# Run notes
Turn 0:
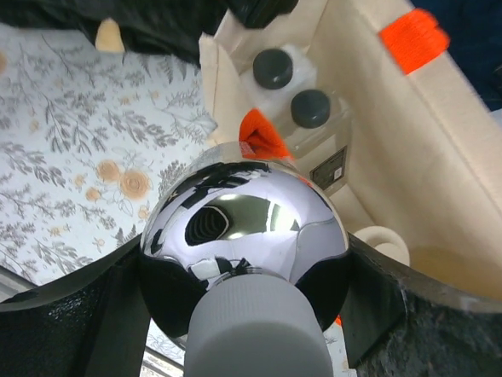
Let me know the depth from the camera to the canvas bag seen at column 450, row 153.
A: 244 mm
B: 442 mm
A: 244 mm
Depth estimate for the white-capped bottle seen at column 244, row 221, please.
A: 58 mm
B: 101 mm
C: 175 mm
B: 101 mm
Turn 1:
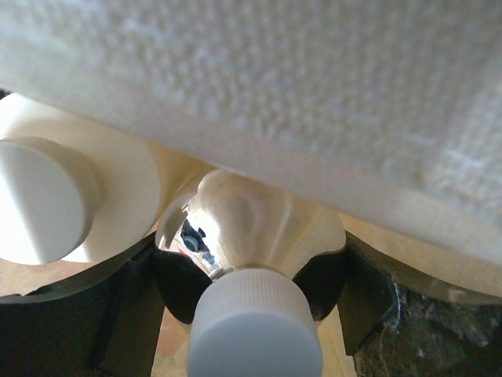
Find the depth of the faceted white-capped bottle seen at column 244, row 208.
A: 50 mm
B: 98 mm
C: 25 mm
B: 98 mm
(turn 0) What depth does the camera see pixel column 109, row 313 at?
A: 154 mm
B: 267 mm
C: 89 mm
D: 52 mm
C: 89 mm
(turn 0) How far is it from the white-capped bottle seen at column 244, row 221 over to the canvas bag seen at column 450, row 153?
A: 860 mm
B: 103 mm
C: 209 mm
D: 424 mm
C: 209 mm
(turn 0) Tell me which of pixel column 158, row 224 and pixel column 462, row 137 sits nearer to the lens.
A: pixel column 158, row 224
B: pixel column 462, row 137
A: pixel column 158, row 224
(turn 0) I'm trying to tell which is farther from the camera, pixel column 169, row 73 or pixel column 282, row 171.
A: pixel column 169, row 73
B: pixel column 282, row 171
A: pixel column 169, row 73
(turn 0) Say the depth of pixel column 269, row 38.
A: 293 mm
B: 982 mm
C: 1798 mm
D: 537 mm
A: 293 mm
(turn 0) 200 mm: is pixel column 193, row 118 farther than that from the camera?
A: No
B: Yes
B: Yes
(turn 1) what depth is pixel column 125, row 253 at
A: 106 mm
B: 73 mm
A: 106 mm
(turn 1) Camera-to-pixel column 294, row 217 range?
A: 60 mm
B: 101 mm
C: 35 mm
B: 101 mm
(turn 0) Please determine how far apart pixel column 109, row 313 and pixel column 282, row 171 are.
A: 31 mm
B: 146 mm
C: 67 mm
C: 67 mm
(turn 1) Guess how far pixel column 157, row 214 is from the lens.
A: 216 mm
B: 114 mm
B: 114 mm
